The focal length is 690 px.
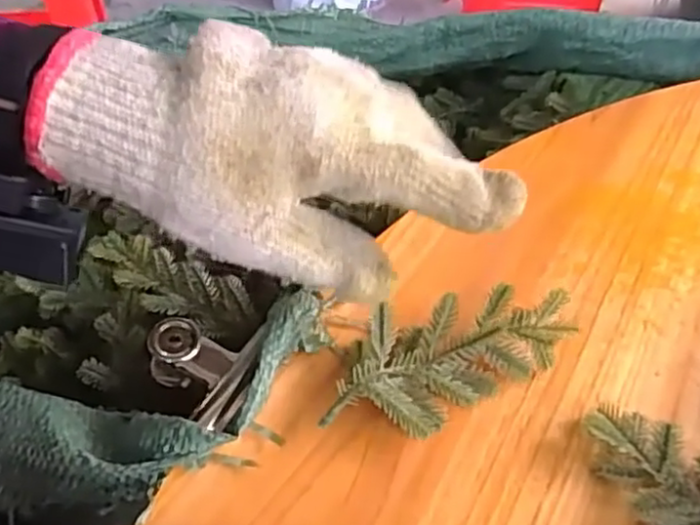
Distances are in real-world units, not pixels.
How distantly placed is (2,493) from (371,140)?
0.757 feet

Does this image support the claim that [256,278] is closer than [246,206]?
No

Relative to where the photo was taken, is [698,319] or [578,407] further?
[698,319]

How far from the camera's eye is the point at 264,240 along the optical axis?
0.249m

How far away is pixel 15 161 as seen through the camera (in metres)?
0.248

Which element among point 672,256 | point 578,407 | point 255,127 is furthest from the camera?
point 672,256

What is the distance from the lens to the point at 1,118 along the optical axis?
0.241 metres

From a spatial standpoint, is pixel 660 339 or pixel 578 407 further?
pixel 660 339

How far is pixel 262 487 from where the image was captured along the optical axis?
26.5 cm

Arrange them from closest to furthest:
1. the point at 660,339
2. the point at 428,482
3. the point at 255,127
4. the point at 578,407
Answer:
the point at 255,127, the point at 428,482, the point at 578,407, the point at 660,339

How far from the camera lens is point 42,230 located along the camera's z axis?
248 millimetres

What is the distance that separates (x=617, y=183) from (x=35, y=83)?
0.322 metres

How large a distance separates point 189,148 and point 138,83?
1.30 inches

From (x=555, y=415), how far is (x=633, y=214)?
148 millimetres

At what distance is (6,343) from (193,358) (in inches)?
8.10

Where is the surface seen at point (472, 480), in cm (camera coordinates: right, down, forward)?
(4.8, 8.7, 27.7)

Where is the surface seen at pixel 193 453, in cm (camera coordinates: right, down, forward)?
(-6.1, 7.4, 26.5)

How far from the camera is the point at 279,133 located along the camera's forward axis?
0.233m

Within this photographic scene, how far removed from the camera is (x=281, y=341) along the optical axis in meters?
0.292

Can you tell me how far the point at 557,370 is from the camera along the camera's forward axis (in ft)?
1.040

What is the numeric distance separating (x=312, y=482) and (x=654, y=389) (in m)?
0.163

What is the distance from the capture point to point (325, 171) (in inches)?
9.52

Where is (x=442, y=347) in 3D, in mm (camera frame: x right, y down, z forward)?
(40, 37, 301)
